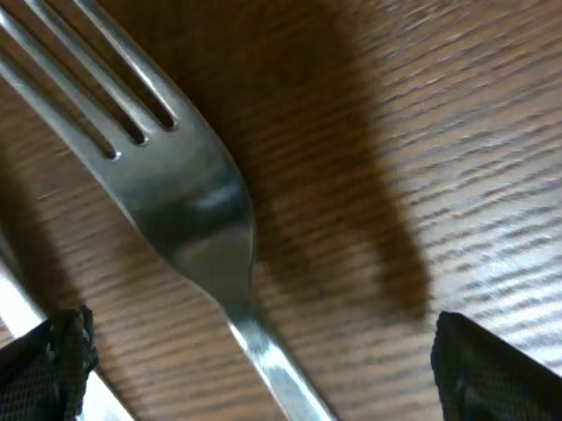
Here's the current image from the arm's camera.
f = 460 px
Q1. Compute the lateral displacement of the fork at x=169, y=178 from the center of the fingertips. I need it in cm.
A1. Left by 1.8 cm.

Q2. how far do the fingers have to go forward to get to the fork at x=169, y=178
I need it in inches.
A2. About 0.6 in.

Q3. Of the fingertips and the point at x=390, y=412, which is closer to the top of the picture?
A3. The fingertips.

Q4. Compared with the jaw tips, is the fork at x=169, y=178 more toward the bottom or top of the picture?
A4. Top.

